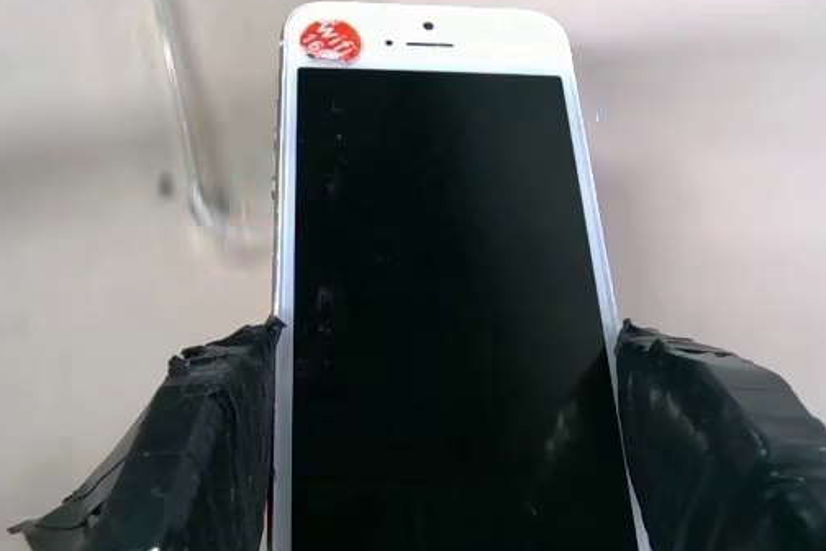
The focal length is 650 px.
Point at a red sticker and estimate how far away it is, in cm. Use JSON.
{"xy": [328, 35], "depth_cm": 12.6}
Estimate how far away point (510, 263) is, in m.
0.108
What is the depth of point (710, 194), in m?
0.152
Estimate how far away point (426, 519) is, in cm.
9.1
